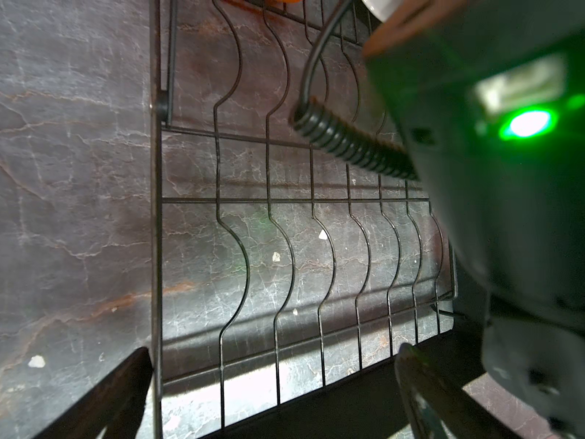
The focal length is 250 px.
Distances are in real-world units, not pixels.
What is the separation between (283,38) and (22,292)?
233 mm

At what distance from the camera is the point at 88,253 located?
0.128 meters

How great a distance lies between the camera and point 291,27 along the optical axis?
20.7 centimetres

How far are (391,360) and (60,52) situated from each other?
1.058 ft

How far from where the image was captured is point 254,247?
0.589ft

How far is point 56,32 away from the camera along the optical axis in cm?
12.6

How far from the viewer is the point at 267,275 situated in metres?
0.184

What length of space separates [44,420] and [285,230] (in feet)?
0.549

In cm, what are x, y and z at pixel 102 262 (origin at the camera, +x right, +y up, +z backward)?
(-10.8, -2.3, -13.1)

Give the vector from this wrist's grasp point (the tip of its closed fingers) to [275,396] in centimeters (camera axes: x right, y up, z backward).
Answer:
(-0.5, -7.1, -8.7)

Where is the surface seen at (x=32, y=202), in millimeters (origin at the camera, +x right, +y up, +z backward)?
(-135, 8, -117)

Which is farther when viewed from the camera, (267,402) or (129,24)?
(267,402)

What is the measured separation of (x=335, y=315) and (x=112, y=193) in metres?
0.185

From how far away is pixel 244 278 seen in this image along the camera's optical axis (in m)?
0.174

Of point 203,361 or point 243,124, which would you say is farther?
point 243,124

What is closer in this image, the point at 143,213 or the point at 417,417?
the point at 417,417

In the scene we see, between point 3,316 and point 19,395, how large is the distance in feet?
0.121

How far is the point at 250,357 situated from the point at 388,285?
157mm

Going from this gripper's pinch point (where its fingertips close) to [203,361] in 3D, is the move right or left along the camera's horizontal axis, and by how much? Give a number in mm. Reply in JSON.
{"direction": "left", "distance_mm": 50}

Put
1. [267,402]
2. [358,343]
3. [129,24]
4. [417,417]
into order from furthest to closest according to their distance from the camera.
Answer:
1. [358,343]
2. [267,402]
3. [129,24]
4. [417,417]

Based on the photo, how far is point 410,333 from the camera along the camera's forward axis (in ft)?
0.863

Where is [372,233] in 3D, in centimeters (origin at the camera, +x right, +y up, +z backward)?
(7.5, -1.3, -24.3)

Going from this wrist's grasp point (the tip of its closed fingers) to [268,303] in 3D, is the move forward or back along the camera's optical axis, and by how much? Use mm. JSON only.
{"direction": "forward", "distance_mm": 89}

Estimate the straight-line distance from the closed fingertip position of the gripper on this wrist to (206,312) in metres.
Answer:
0.082

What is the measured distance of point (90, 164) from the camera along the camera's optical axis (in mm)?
131

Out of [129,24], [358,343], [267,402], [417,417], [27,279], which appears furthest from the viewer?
[358,343]

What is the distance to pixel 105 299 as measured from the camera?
0.131 metres
